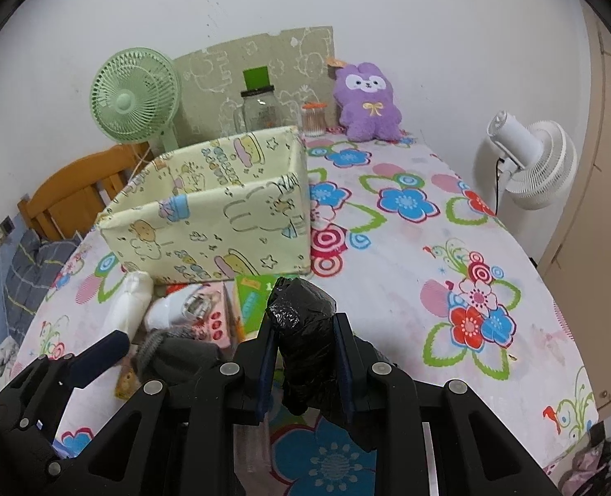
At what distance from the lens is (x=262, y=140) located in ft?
0.93

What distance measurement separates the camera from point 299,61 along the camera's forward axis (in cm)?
49.9

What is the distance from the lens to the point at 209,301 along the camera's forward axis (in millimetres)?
187

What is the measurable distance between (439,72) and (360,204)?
0.55m

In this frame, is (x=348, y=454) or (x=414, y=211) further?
(x=414, y=211)

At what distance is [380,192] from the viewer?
1.070 ft

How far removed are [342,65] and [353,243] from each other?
0.49 meters

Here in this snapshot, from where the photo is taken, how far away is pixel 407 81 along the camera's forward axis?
0.52 m

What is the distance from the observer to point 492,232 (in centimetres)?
24.2

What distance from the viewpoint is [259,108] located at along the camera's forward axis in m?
0.45

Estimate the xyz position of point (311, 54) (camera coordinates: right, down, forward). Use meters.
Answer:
(0.015, -0.475, 0.487)

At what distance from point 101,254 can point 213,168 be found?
0.24m

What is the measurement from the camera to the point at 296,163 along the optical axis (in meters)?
0.19

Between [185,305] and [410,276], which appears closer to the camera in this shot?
[185,305]

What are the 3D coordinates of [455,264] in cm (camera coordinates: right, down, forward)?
(14.5, 1.4, 21.5)

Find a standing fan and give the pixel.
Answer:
(536, 160)

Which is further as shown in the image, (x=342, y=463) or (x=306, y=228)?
(x=306, y=228)

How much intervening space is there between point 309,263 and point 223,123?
1.842ft
